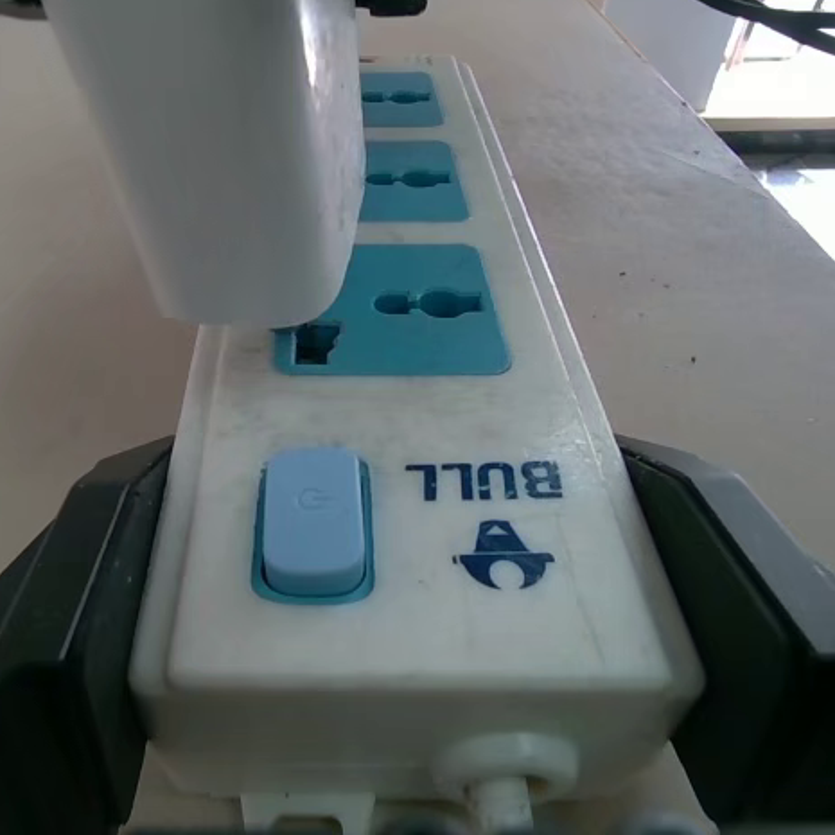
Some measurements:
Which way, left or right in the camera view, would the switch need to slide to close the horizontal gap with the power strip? right
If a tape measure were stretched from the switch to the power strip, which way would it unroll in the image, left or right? right
